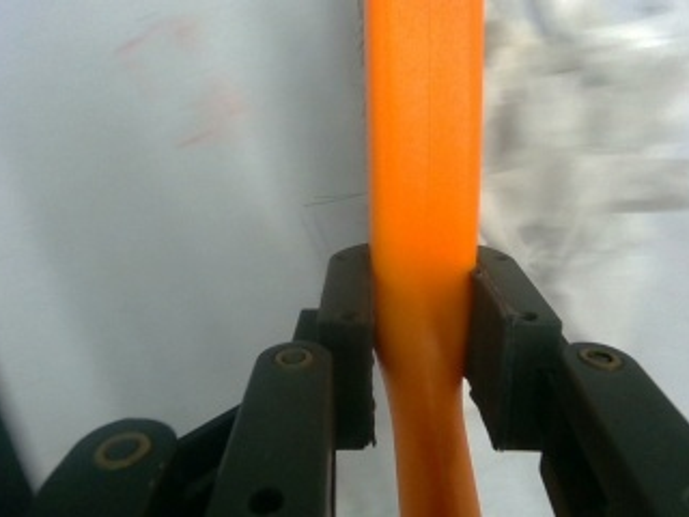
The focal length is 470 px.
Is the gap between the camera and pixel <481, 229> smaller than 40 centimetres?

Yes.

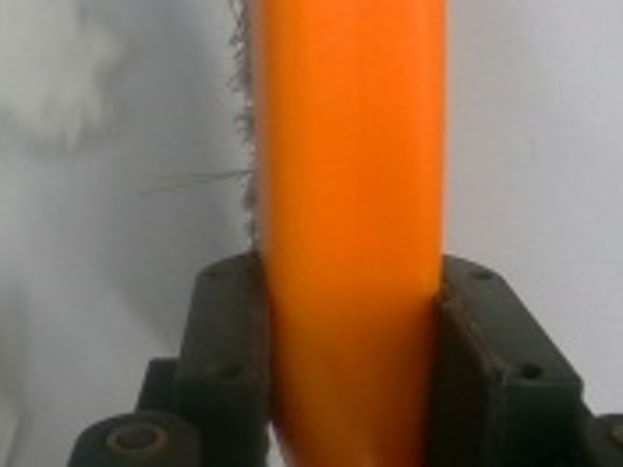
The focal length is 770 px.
Is the gap between the camera and pixel <146, 242> smaller than 28 centimetres?

Yes.

